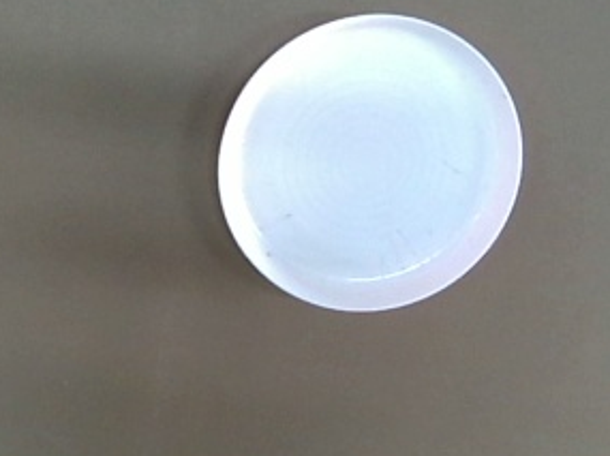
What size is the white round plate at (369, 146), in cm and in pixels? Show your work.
Real size ~ 18.5 cm
Opposite edges: (219, 162), (521, 162)
Apparent size = 521 - 219 = 302 px
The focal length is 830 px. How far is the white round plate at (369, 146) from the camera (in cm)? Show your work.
Depth = focal length * real size / apparent size = 830 * 18.5 / 302 = 50.8 cm
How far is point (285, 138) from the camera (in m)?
0.50
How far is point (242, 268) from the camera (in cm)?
53.2
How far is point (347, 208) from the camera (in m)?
0.52
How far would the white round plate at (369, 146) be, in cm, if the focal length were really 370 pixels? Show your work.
Depth = focal length * real size / apparent size = 370 * 18.5 / 302 = 22.7 cm
